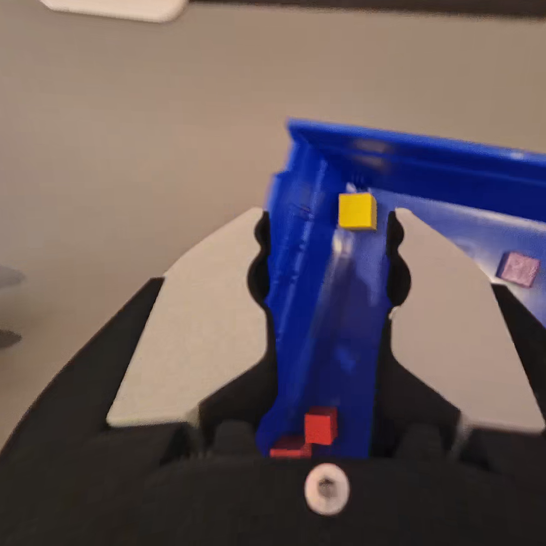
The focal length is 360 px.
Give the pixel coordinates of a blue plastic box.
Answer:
(505, 176)

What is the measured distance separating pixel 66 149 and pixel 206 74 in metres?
0.195

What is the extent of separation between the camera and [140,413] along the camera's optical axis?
2.71 inches

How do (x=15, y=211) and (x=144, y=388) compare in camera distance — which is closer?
(x=144, y=388)

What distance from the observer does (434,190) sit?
0.240 meters

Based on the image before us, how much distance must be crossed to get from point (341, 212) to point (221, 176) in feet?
0.454

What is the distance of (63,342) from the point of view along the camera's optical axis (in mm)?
443

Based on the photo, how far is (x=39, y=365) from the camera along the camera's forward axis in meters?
0.458

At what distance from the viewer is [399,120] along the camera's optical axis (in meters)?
0.275

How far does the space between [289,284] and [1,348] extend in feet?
1.301

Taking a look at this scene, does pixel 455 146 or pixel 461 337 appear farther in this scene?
pixel 455 146

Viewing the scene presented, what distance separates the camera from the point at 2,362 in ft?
1.589

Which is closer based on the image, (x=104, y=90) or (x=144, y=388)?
(x=144, y=388)

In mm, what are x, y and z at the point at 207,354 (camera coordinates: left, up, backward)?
(12, -16, -77)

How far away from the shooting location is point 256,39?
33.5cm

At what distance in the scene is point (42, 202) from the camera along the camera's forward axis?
0.463 meters

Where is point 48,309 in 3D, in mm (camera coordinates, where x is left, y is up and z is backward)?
(241, -36, -454)

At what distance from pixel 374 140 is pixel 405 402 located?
15.8 cm
